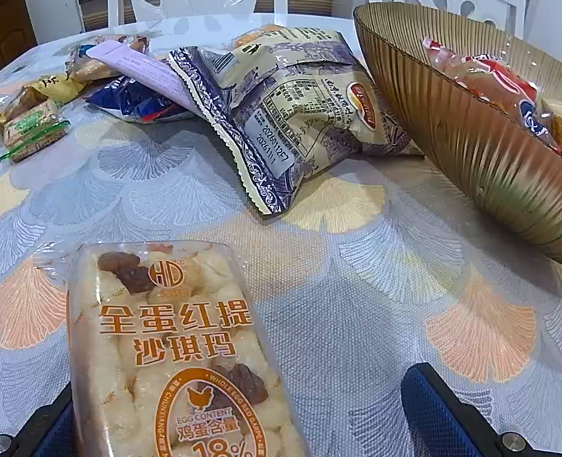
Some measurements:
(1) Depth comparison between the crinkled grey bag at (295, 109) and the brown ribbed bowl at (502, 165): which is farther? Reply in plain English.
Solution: Of the two, the crinkled grey bag at (295, 109) and the brown ribbed bowl at (502, 165), the farther is the crinkled grey bag.
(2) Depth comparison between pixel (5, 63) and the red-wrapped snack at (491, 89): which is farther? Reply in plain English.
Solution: Of the two, pixel (5, 63) and the red-wrapped snack at (491, 89), the farther is pixel (5, 63).
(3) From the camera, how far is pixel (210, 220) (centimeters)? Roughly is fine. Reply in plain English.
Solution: Pixel (210, 220) is at a depth of 15 centimeters.
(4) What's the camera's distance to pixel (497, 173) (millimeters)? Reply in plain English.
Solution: The distance between the lens and pixel (497, 173) is 116 millimeters.
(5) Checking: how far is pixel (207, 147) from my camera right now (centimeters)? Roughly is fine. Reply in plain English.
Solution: The camera sees pixel (207, 147) at a depth of 19 centimeters.
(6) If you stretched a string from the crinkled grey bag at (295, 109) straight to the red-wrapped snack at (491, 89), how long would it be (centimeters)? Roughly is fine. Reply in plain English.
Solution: Measured point to point, the crinkled grey bag at (295, 109) and the red-wrapped snack at (491, 89) are 12 centimeters apart.
